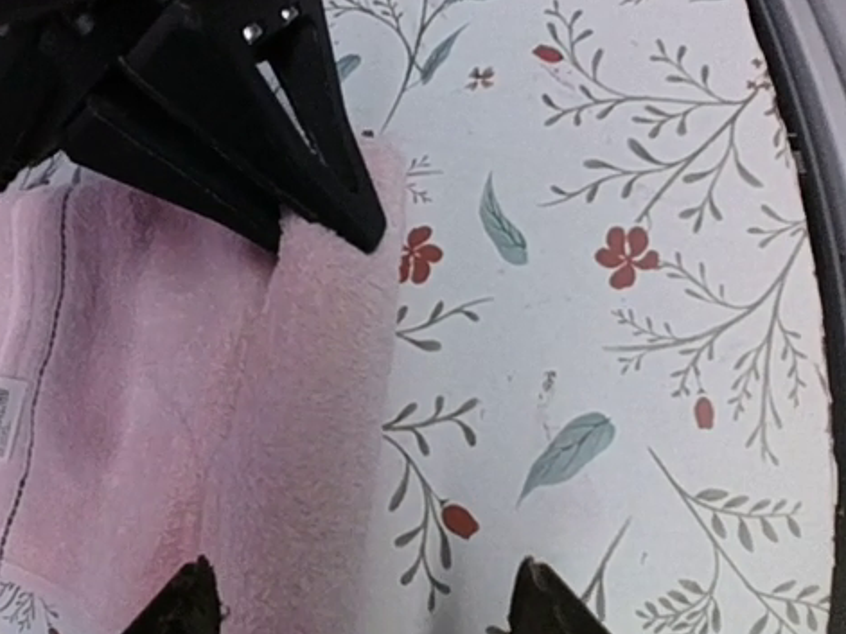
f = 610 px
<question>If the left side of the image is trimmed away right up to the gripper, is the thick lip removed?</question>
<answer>no</answer>
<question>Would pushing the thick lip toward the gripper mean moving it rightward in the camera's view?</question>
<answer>no</answer>
